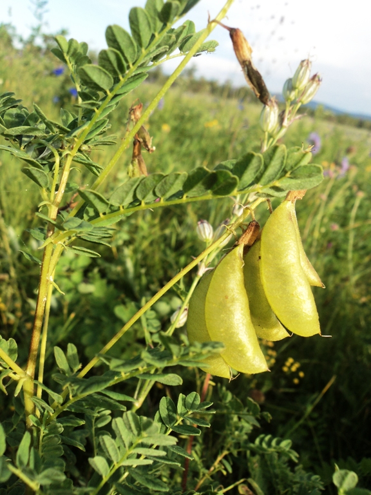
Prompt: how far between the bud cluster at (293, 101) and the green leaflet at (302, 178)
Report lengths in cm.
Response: 5.0

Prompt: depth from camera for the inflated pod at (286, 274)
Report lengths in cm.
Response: 11.3

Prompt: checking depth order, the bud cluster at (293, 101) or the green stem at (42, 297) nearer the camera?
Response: green stem

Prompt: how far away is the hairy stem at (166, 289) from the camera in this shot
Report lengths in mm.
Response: 114

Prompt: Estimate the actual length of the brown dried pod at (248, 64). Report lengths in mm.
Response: 20

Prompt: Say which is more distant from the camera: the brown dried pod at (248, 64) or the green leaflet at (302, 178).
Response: brown dried pod

